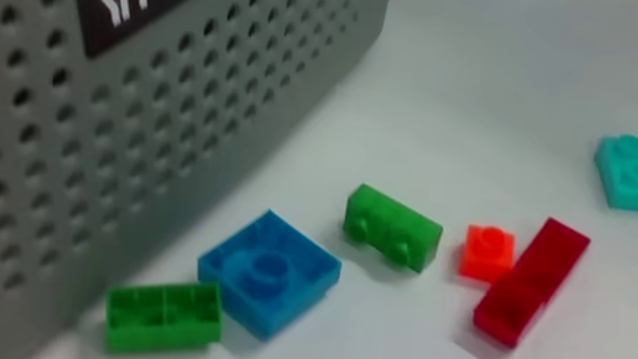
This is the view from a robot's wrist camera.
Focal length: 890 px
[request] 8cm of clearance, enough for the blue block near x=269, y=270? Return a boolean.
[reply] true
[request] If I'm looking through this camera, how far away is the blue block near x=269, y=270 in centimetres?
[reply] Estimated at 27.7cm.
